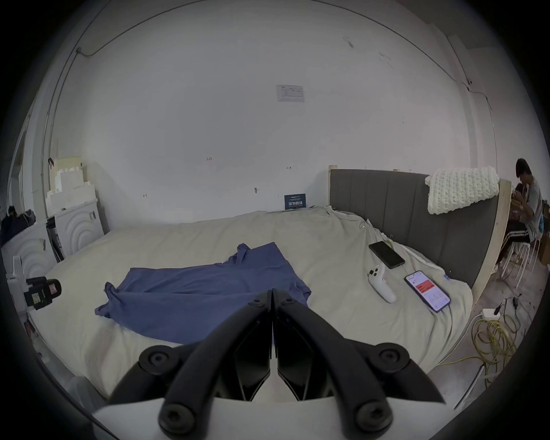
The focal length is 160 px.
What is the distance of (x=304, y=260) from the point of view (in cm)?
54.8

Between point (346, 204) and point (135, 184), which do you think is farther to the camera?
point (135, 184)

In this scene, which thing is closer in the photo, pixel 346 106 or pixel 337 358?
pixel 337 358

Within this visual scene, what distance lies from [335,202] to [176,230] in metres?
1.124

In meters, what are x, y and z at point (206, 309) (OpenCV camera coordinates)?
(-0.178, 0.231, 0.356)

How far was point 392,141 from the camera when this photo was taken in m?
1.280

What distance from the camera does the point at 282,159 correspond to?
47.58 inches

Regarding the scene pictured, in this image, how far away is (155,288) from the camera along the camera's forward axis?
410 millimetres

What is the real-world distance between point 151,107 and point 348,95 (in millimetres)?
1741

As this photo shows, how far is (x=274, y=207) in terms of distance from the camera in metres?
1.305

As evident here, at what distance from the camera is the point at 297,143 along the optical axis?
1.187 meters

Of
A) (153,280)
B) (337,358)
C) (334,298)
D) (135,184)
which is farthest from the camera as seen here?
(135,184)

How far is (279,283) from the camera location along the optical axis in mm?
442

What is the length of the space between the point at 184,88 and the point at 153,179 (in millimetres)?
807

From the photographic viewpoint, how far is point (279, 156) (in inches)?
47.10

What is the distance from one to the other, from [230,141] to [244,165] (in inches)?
8.60

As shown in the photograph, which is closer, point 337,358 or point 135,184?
point 337,358

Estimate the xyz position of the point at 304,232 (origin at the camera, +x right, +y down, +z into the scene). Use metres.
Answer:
(0.141, 0.059, 0.775)

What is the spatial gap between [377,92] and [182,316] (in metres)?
2.151

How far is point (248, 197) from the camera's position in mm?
1251

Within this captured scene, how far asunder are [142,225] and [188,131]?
895mm

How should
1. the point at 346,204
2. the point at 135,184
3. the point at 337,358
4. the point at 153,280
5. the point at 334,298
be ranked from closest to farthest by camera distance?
1. the point at 337,358
2. the point at 334,298
3. the point at 153,280
4. the point at 346,204
5. the point at 135,184

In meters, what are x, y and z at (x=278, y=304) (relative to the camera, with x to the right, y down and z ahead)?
(0.002, 0.046, 0.082)
